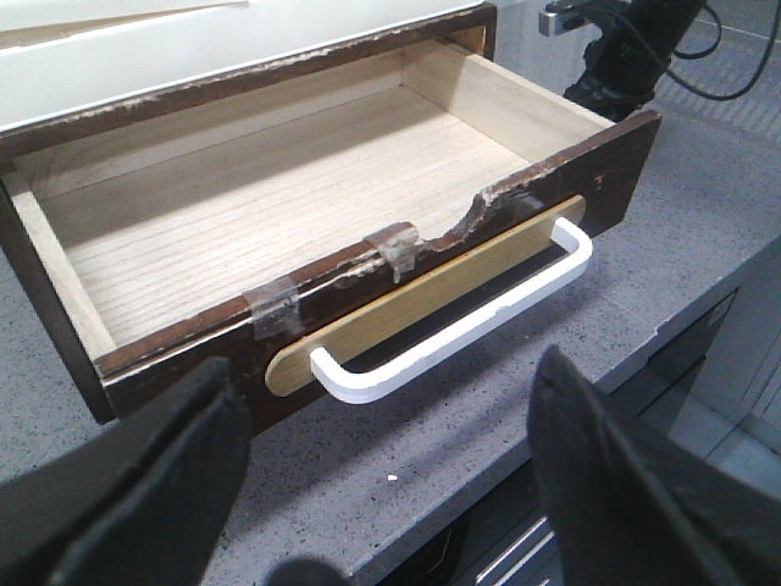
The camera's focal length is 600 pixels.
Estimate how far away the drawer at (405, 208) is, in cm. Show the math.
True span ≈ 35.9 cm
Edge pixels: (37, 306), (650, 143)
Span in the image = √((650 − 37)² + (306 − 143)²) = 634 px
Distance = focal length × true span ÷ span in the image = 600 × 35.9 ÷ 634 = 34.0 cm
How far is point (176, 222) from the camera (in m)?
0.37
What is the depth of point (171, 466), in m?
0.08
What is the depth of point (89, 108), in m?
0.30
